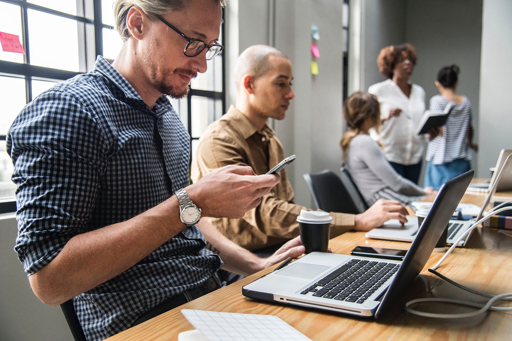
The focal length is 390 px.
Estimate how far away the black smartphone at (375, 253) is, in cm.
106.2
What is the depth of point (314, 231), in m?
1.044
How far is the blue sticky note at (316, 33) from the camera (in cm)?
337.3
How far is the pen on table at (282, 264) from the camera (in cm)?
97.0
